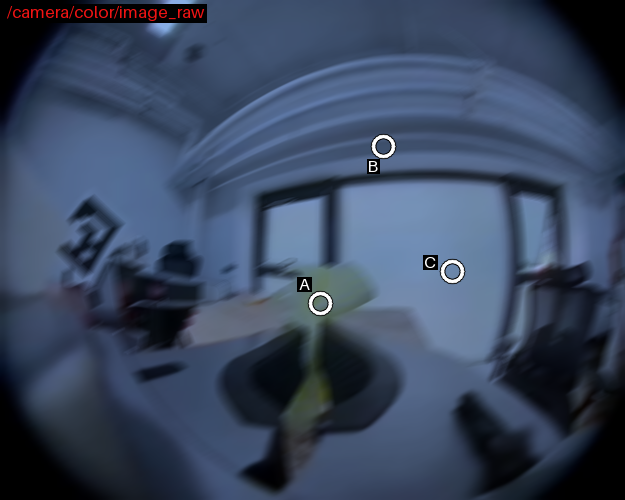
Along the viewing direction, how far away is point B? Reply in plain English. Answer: Close to 87.8 centimetres.
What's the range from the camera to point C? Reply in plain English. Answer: Looks like 94.0 centimetres.
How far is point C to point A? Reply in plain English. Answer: ~139.6 centimetres
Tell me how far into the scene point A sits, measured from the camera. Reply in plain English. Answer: Point A sits about 10.5 centimetres away.
